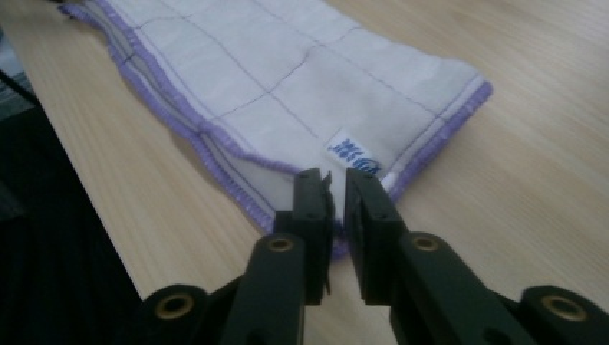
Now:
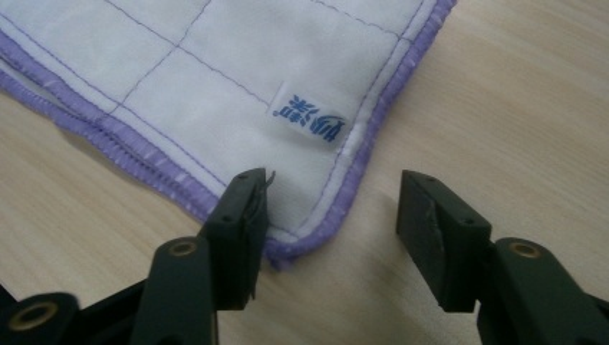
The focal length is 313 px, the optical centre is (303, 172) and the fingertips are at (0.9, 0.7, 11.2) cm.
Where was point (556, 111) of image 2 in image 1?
[567, 203]
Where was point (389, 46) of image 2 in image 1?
[428, 121]
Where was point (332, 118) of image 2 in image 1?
[371, 162]
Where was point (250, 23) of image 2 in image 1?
[324, 84]
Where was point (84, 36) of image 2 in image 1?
[206, 73]
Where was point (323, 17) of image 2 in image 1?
[381, 92]
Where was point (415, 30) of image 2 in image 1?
[451, 114]
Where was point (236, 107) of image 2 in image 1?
[302, 140]
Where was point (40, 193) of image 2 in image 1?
[148, 178]
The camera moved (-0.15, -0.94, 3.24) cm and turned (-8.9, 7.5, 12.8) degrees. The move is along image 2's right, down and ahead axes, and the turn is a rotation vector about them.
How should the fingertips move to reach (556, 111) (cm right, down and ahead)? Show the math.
Same point in image 1: (567, 203)
Lens distortion: small
Without the rotation = (567, 203) rotated by (8.9, -7.5, -12.8) degrees = (501, 104)
Parallax in x = 501 − 556 = -55 px
Pixels from centre = 501 − 303 = 198 px
Depth = (focal length × move right − pixels from centre × move ahead) ÷ parallax = (313 × (-0.15) − 198 × 3.24) ÷ (-55) = (-46.95 − 641.52) ÷ (-55) = -688.47 ÷ (-55) = 12.5 cm
Right of the camera = (x − centre x) × depth ÷ focal length = (556 − 303) × 12.5 ÷ 313 = 10.1 cm
Down from the camera = (y − centre y) × depth ÷ focal length = (111 − 172) × 12.5 ÷ 313 = -2.4 cm
Offset = (right, down, depth) − fingertips = (10.1, -2.4, 12.5) − (0.9, 0.7, 11.2) = (9.2, -3.1, 1.3) cm
Between the fingers? no
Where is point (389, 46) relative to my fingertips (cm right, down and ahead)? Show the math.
Same point in image 1: (428, 121)
Lens distortion: small
Without the rotation = (428, 121) rotated by (8.9, -7.5, -12.8) degrees = (368, 50)
Parallax in x = 368 − 389 = -21 px
Pixels from centre = 368 − 303 = 65 px
Depth = (focal length × move right − pixels from centre × move ahead) ÷ parallax = (313 × (-0.15) − 65 × 3.24) ÷ (-21) = (-46.95 − 210.6) ÷ (-21) = -257.55 ÷ (-21) = 12.3 cm
Right of the camera = (x − centre x) × depth ÷ focal length = (389 − 303) × 12.3 ÷ 313 = 3.4 cm
Down from the camera = (y − centre y) × depth ÷ focal length = (46 − 172) × 12.3 ÷ 313 = -5.0 cm
Offset = (right, down, depth) − fingertips = (3.4, -5.0, 12.3) − (0.9, 0.7, 11.2) = (2.5, -5.7, 1.1) cm
Between the fingers? no
